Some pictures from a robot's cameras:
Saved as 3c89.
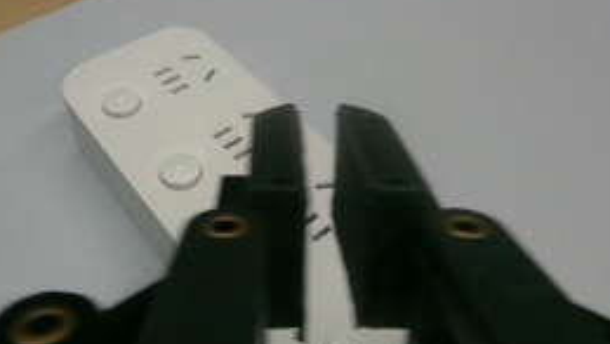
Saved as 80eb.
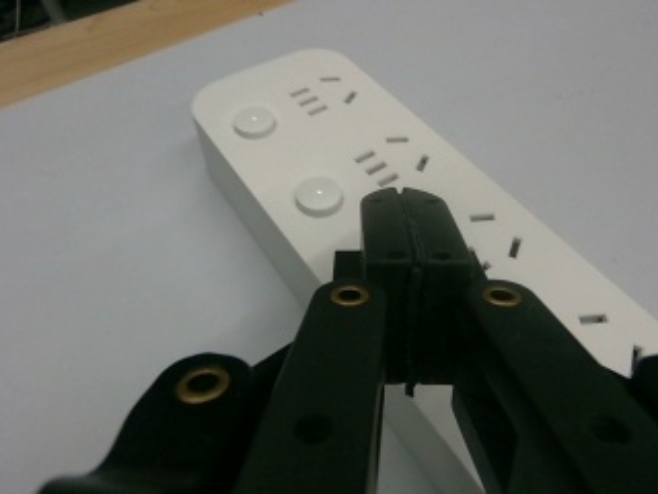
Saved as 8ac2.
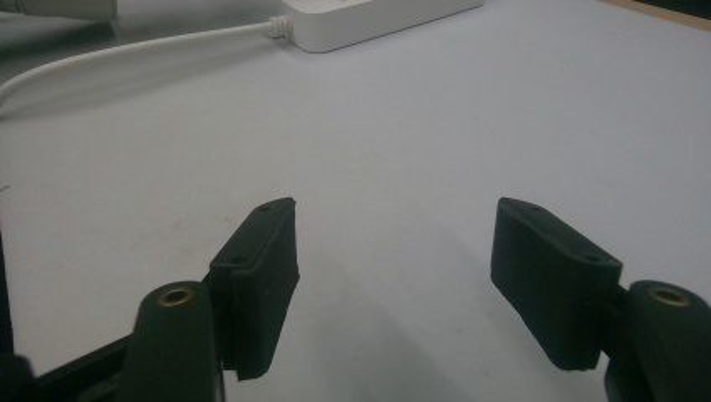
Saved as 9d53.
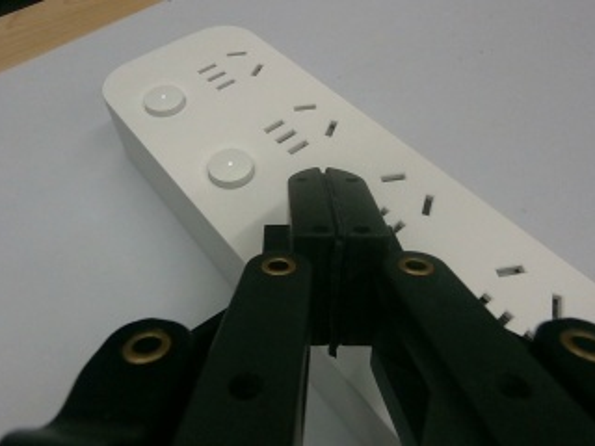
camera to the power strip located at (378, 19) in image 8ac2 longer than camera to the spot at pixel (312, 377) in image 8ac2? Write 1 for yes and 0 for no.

1

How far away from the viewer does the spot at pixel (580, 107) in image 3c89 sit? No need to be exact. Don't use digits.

ten inches

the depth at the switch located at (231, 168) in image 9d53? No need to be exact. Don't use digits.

five inches

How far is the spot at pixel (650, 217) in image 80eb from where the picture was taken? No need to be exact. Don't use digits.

seven inches

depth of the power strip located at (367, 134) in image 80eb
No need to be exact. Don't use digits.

six inches

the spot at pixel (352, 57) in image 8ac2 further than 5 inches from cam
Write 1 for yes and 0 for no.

1

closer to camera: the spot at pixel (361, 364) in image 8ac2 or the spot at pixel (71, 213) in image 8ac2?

the spot at pixel (361, 364) in image 8ac2

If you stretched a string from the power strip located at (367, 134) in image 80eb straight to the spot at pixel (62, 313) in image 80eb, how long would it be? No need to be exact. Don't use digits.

five inches

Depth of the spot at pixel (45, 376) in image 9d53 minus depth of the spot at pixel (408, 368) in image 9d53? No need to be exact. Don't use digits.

two inches

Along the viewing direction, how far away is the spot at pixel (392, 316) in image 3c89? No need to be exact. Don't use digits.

three inches

